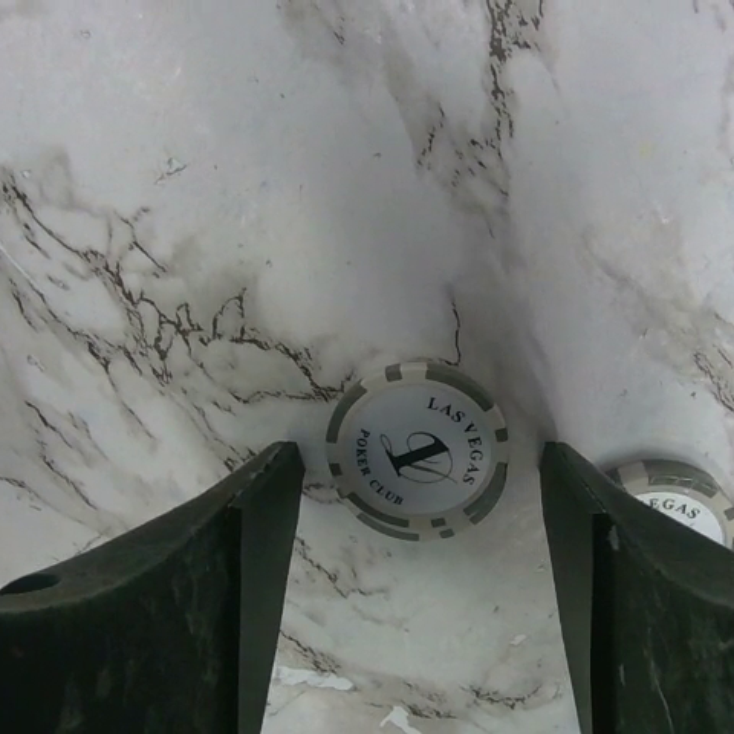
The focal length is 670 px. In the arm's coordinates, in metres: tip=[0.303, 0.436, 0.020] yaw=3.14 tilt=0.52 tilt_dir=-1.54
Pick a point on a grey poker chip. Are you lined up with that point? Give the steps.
Grey poker chip: pixel (418, 424)
Going straight down, the gripper lands at: (424, 452)
Error right in the picture ≈ -0.001 m
Error up in the picture ≈ 0.007 m
Picture right, in the arm's axes = (cos(yaw), sin(yaw)) = (cos(3.14), sin(3.14)) = (-1.000, 0.002)
Picture up, in the arm's axes = (-sin(yaw), cos(yaw)) = (-0.002, -1.000)
Move = error right × picture right + error up × picture up = -0.001 × (-1.000, 0.002) + 0.007 × (-0.002, -1.000) = (0.001, -0.007) m
Goal = tip + move = (0.303, 0.436) + (0.001, -0.007) = (0.304, 0.429) m
Length of the move = √(0.001² + (-0.007)²) = 0.007 m
Lined up (within 0.02 m)? 0.007 < 0.02, so yes
